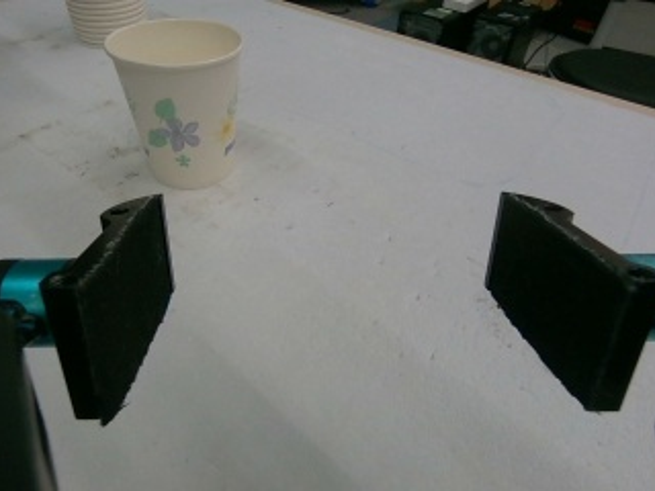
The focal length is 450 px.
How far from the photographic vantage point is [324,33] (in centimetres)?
48.3

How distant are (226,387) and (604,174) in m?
0.29

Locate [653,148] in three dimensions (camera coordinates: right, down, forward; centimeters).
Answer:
(24.2, -7.2, 34.8)

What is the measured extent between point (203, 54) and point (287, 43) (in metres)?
0.22

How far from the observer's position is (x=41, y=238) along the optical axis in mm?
227

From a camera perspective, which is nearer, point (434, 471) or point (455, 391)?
point (434, 471)

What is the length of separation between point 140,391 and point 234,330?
4.6cm

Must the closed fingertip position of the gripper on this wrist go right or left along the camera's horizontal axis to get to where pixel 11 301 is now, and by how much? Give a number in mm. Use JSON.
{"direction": "left", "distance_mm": 56}

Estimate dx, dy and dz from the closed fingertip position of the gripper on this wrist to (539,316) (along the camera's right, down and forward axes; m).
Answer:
(0.044, 0.009, -0.015)

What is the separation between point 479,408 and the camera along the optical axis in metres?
0.18

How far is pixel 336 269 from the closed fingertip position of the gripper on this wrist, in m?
0.12

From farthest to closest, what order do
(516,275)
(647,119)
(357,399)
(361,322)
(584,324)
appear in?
(647,119) → (361,322) → (357,399) → (516,275) → (584,324)

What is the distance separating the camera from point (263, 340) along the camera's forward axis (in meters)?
0.19

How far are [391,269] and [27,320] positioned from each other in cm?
18.1

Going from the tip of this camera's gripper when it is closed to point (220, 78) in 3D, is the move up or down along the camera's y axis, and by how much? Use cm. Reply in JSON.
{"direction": "up", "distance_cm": 9.3}

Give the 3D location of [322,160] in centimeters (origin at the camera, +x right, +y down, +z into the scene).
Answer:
(-0.4, -5.7, 30.0)

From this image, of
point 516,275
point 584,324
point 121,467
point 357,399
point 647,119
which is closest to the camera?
point 584,324

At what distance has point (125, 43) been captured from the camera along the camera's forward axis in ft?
0.78

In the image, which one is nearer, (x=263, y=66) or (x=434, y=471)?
(x=434, y=471)

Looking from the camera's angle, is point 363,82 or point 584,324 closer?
point 584,324

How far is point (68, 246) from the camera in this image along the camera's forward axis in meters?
0.22

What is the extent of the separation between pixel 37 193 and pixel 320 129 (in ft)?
0.63

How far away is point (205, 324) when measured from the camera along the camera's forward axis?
19.7 cm

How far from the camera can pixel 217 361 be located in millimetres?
185

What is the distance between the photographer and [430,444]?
16.9 centimetres

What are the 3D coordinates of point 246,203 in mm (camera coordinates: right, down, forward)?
(-48, -25, 262)

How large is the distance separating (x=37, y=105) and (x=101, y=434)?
0.28 meters
